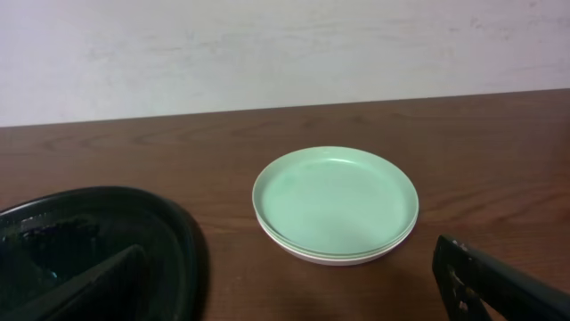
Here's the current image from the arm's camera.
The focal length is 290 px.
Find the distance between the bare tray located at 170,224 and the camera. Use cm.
33.7 centimeters

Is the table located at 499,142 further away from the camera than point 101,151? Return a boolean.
false

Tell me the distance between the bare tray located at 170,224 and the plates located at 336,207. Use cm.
19.6 centimeters

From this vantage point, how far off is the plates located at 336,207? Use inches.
13.5 inches

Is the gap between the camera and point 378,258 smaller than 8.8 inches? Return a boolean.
false

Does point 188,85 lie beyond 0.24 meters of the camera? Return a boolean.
true

